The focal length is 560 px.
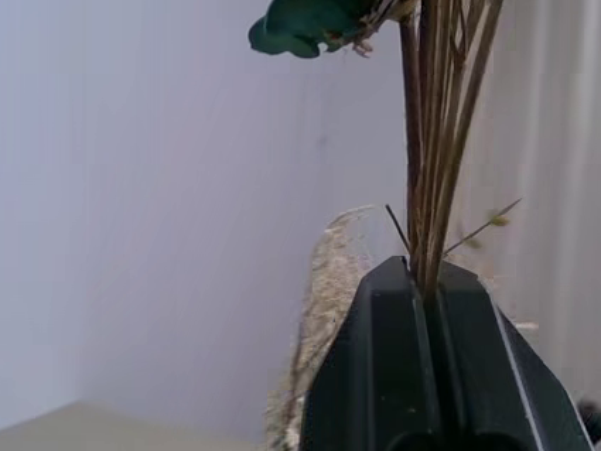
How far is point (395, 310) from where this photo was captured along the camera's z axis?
0.072 metres

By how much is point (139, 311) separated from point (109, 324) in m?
0.054

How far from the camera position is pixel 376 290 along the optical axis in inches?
2.98

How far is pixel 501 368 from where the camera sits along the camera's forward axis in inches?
2.50

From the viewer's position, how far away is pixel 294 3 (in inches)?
3.87

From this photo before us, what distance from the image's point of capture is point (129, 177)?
87.1cm

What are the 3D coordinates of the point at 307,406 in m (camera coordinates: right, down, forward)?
(0.001, 0.022, 0.066)

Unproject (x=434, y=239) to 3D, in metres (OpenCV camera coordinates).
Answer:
(0.019, 0.002, 0.079)

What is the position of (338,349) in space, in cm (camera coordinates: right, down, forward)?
(0.5, 1.6, 7.0)

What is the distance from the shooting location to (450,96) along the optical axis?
0.077 meters

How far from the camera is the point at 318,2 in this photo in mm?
97

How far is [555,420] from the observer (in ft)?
0.196

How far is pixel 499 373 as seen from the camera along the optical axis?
6.3 centimetres
